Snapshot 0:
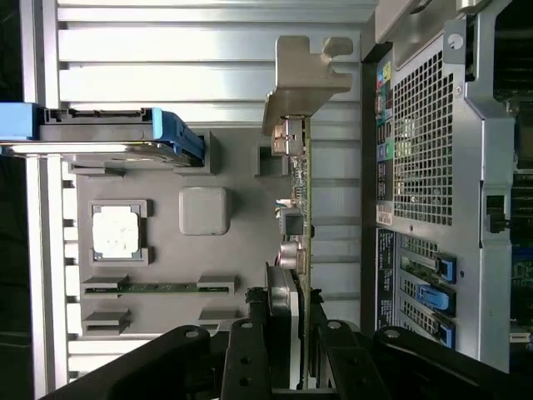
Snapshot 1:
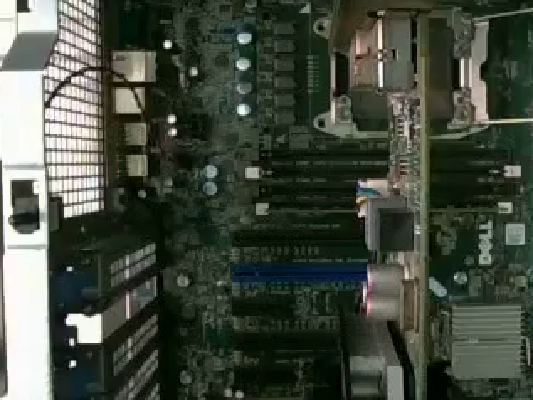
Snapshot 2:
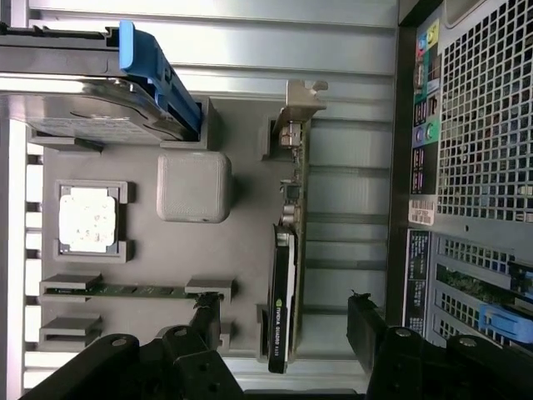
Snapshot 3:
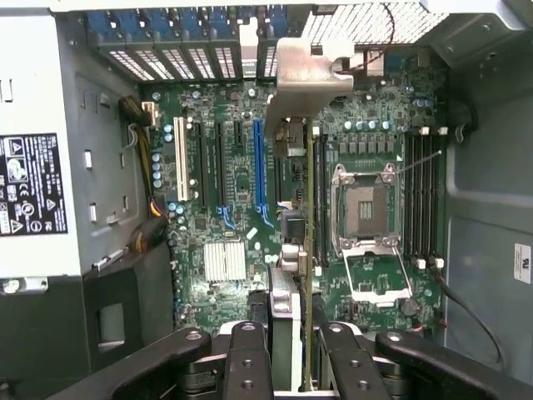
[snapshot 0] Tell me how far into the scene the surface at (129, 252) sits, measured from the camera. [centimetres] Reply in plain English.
The estimated depth of the surface at (129, 252) from the camera is 31.5 cm.
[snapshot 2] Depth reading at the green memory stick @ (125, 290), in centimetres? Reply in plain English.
The camera is separated from the green memory stick @ (125, 290) by 25.7 cm.
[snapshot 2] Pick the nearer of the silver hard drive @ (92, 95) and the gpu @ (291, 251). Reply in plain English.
Of the gpu @ (291, 251) and the silver hard drive @ (92, 95), the one nearer the lens is the silver hard drive.
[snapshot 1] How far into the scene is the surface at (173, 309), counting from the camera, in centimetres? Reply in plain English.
The estimated depth of the surface at (173, 309) from the camera is 40.2 cm.
